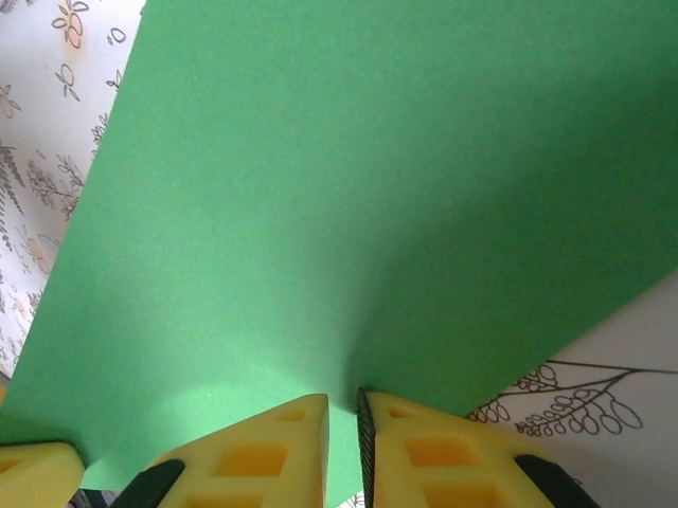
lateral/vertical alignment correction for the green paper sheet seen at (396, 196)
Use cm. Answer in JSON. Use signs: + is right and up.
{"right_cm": 0.8, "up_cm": 5.1}
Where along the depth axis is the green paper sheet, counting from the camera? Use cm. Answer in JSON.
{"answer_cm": 6.9}
